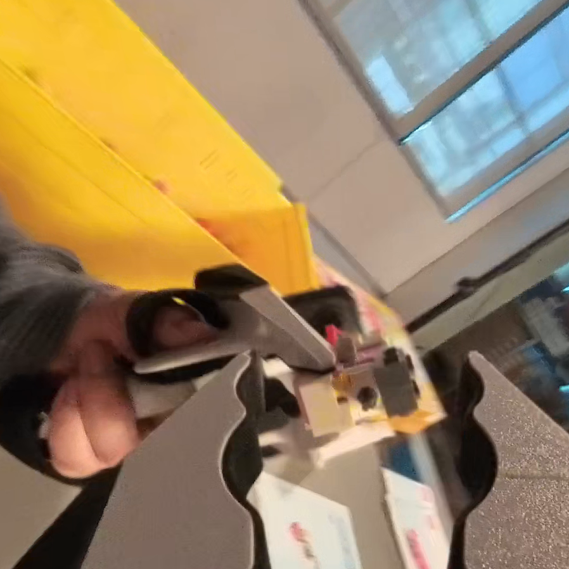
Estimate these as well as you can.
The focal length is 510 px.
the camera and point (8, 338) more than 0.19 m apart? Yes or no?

yes

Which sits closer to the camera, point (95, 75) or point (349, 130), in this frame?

point (95, 75)

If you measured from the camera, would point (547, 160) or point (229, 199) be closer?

point (229, 199)

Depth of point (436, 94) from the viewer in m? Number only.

3.27

